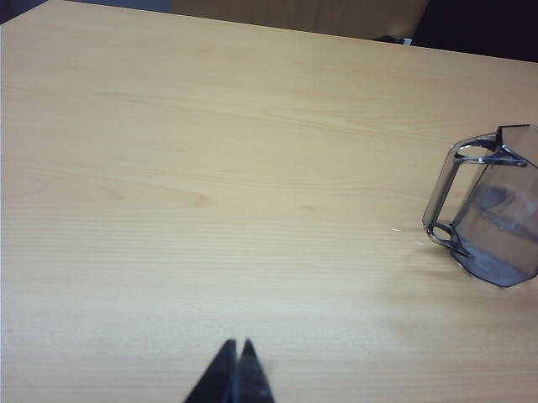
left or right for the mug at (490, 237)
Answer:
right
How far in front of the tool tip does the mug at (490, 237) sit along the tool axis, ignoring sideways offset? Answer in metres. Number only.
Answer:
0.165
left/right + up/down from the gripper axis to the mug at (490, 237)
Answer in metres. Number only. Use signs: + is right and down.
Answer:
[0.161, 0.075]
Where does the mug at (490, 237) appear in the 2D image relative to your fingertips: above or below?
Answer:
above
